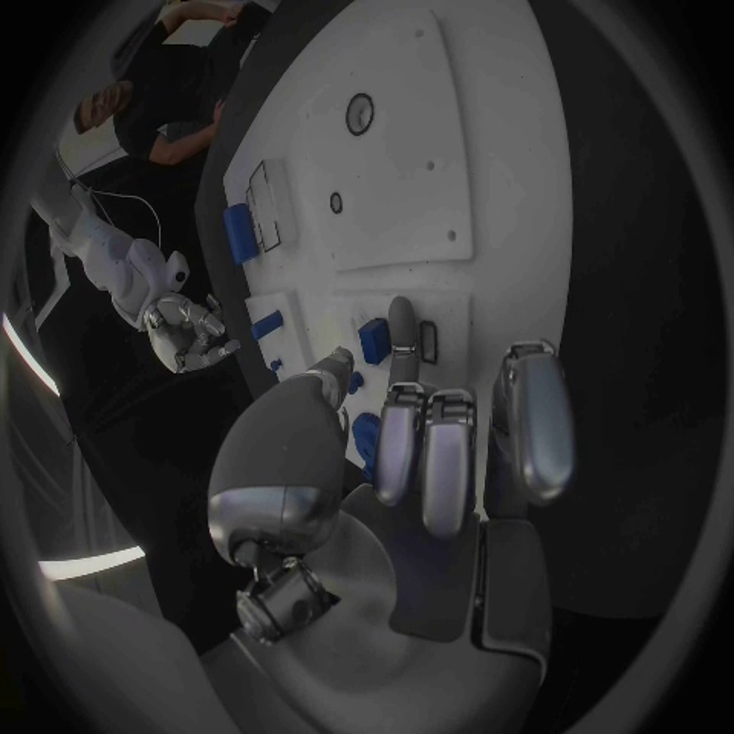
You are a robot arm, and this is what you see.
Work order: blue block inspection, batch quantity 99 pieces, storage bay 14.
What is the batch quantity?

The batch quantity is 99 pieces.

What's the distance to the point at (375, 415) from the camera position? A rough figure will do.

~22 centimeters.

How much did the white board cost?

Can't tell from the photo.

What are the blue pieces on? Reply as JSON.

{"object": "blue pieces", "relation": "on", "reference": "white table and pale boards"}

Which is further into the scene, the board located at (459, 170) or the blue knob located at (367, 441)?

The blue knob.

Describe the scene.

A metallic and grey robot hand reaches over a white table holding pale boards and several blue pieces. Another robot arm with a hand is on the left, and a person in a dark T-shirt is at the upper left. The surroundings are mostly dark, with bright light strips at the left.

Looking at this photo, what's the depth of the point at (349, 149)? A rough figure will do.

~10 centimeters.

